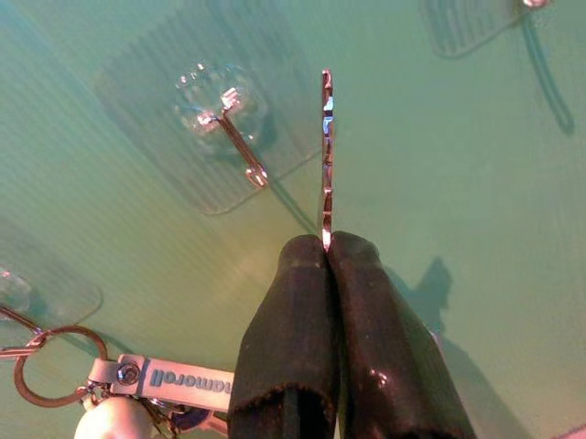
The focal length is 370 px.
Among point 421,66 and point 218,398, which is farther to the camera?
point 218,398

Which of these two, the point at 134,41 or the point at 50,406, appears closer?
the point at 134,41

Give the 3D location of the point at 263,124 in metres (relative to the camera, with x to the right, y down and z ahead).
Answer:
(-0.010, -0.029, 0.113)

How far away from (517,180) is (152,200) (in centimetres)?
13.2

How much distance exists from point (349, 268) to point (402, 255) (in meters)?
0.079

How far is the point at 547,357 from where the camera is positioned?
21.7 cm

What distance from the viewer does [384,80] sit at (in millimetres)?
112

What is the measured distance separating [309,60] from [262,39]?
0.047ft

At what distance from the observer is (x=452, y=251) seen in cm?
15.6

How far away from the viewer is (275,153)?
0.390ft

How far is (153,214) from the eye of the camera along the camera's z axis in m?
0.124

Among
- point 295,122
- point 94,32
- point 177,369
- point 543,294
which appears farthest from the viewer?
point 543,294

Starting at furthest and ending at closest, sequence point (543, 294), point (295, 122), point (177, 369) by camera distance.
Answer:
point (543, 294) → point (177, 369) → point (295, 122)

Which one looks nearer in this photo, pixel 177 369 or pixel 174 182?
pixel 174 182

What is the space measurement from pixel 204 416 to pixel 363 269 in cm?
11.8

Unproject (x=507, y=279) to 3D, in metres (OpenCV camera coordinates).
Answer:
(0.098, 0.028, 0.172)

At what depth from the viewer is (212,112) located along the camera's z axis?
10.9 cm

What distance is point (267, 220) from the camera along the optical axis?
0.434 feet

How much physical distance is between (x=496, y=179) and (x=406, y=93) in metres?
0.053

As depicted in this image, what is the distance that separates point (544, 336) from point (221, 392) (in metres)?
0.175

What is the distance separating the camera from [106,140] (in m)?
0.108

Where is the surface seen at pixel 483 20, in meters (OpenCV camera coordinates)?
(0.054, -0.058, 0.107)

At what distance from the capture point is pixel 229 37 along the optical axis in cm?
9.9
